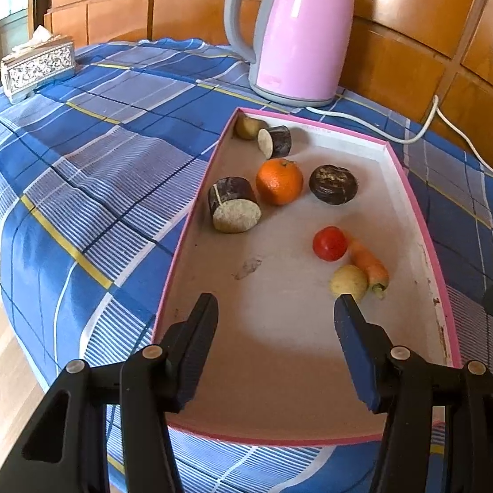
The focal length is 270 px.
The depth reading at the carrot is 7 inches.
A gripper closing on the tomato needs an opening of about 1 inch.
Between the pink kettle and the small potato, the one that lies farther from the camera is the pink kettle.
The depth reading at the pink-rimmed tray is 7 inches.
